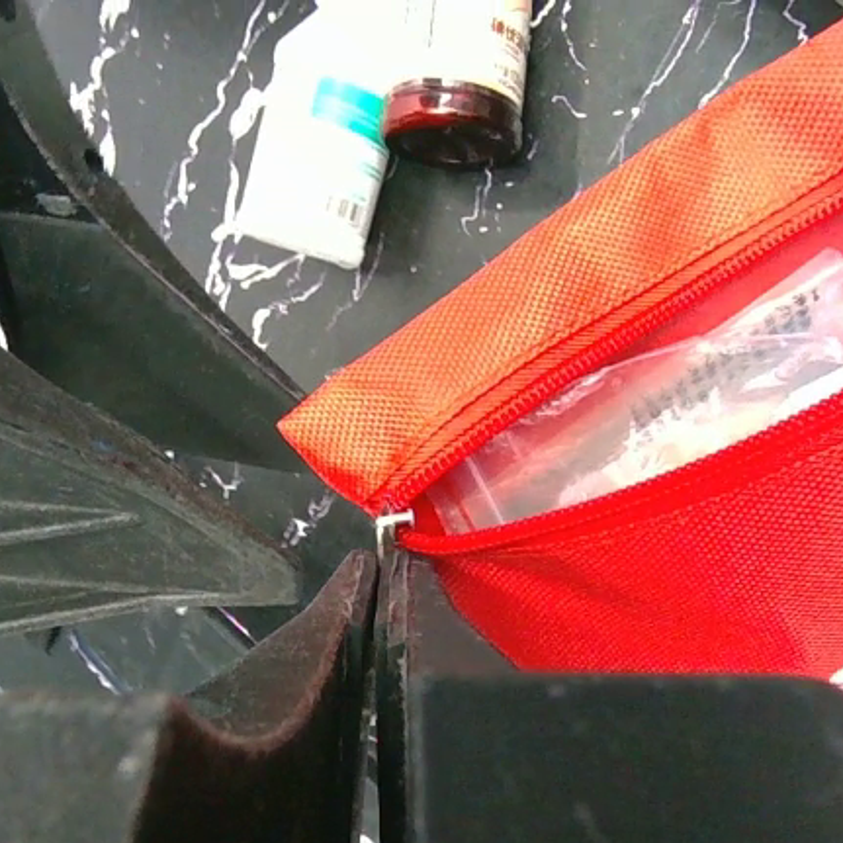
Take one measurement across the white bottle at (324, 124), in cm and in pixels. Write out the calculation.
True size ≈ 3.9 cm
Opposite edges: (265, 110), (379, 138)
Size in the image = √((379 − 265)² + (138 − 110)²) = 117 px
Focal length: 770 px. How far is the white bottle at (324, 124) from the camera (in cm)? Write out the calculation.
Depth = focal length × true size ÷ size in the image = 770 × 3.9 ÷ 117 = 25.7 cm
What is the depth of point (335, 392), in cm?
13.5
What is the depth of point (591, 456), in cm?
13.4
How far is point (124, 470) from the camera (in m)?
0.13
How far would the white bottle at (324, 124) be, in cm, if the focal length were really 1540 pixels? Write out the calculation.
Depth = focal length × true size ÷ size in the image = 1540 × 3.9 ÷ 117 = 51.3 cm
